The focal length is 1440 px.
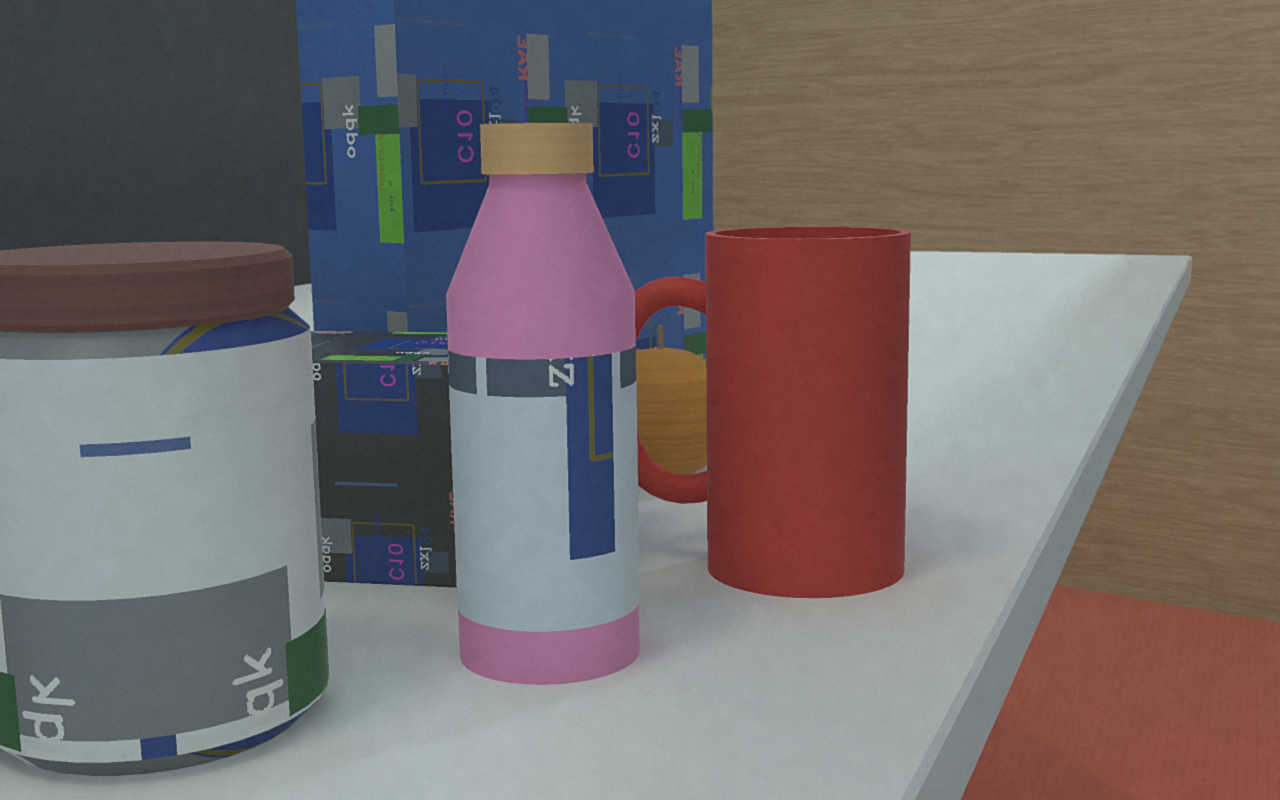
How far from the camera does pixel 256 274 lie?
13.19 inches

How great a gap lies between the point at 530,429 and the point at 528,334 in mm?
25

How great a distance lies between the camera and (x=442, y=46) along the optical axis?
54.8cm

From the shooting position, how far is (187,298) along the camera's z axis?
321mm

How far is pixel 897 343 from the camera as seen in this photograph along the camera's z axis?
45.7 cm

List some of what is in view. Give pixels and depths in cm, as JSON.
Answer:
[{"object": "jar", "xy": [156, 506], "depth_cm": 32.1}]

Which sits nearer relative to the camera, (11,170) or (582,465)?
(582,465)

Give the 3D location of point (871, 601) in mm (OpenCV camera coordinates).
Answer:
(73, 63, 454)

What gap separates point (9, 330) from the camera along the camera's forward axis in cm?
31.9

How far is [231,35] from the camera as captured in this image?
1.39 m

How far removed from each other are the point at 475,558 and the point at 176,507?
9.1 cm

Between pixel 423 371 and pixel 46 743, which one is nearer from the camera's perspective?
pixel 46 743

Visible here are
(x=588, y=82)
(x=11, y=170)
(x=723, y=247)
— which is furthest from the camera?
(x=11, y=170)

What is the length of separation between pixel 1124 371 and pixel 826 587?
0.50 meters

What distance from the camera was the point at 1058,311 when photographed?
3.929 ft

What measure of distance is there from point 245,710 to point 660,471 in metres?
0.19

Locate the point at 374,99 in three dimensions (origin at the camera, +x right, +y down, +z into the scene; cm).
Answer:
(-9.9, -11.3, 54.1)

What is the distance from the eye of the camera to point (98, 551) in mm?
320
